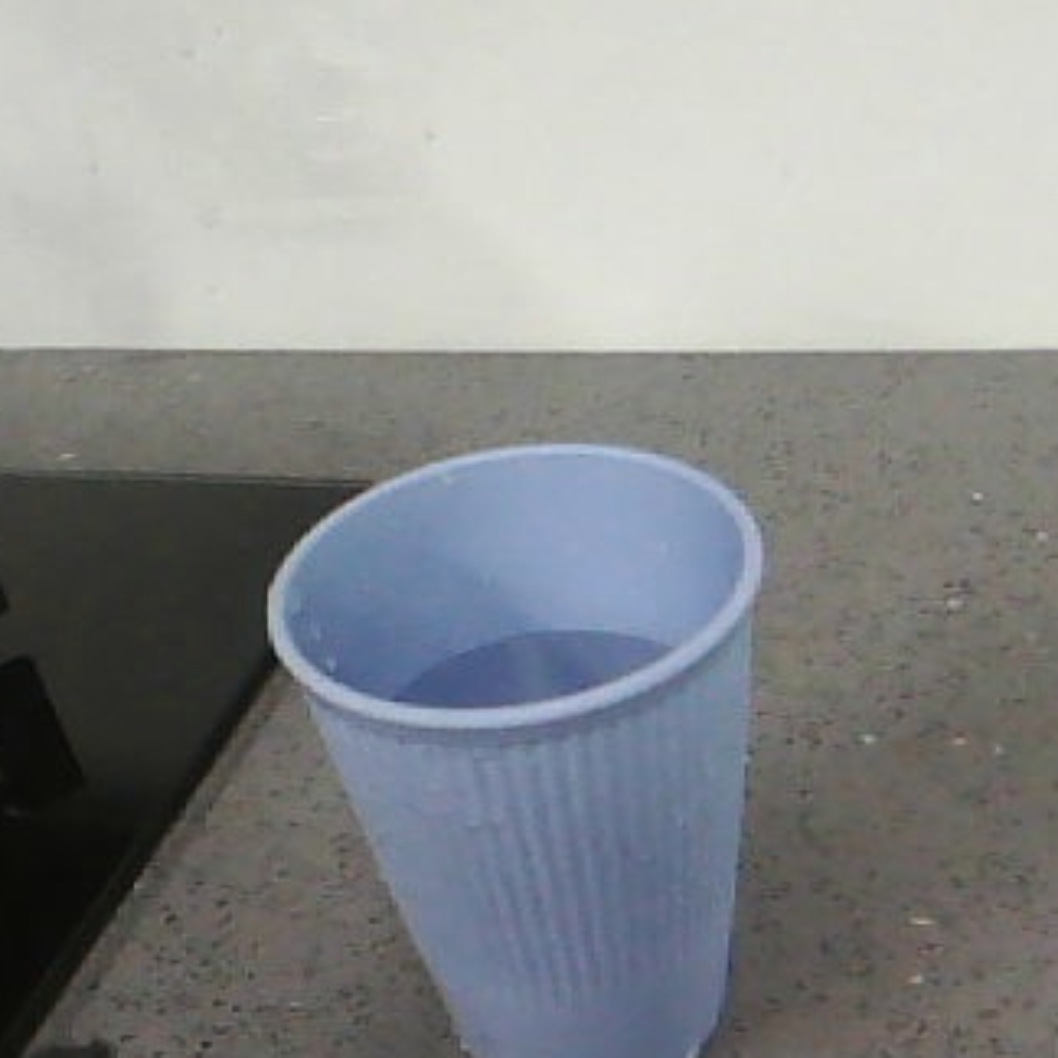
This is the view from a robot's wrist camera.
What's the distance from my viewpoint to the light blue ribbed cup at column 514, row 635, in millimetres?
308 mm
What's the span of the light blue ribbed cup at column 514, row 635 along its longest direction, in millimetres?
118 mm
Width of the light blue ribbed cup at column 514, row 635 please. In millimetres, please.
68 mm
